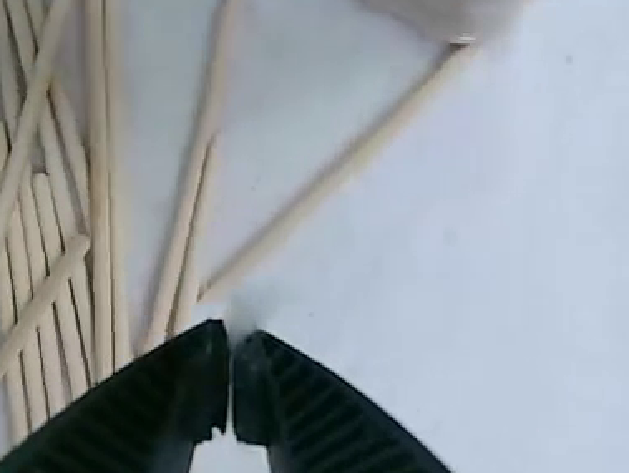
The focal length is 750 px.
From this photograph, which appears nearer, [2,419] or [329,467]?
[329,467]

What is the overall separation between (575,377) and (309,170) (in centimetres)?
11.2

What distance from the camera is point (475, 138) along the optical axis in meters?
0.246

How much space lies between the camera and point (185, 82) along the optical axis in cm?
23.9

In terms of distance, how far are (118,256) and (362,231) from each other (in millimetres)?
80

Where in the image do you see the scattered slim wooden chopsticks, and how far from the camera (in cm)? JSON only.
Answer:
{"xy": [27, 221], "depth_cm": 23.6}

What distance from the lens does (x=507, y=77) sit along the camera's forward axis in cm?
24.6

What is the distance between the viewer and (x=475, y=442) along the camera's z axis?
252 millimetres

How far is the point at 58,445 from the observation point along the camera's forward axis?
10.0 centimetres

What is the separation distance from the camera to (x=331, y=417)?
0.111 meters

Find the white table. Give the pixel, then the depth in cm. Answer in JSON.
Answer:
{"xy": [589, 186], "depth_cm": 25.0}

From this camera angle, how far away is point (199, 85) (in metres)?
0.239

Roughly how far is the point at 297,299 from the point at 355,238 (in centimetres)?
2.8

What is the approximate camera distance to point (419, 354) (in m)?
0.249

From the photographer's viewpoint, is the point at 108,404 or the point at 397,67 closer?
the point at 108,404

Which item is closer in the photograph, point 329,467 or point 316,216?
point 329,467

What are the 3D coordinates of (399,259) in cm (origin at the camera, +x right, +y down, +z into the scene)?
(2.8, 0.8, 24.7)

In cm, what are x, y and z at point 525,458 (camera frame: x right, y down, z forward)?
(7.0, 7.4, 25.4)

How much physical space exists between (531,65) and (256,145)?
0.092 meters
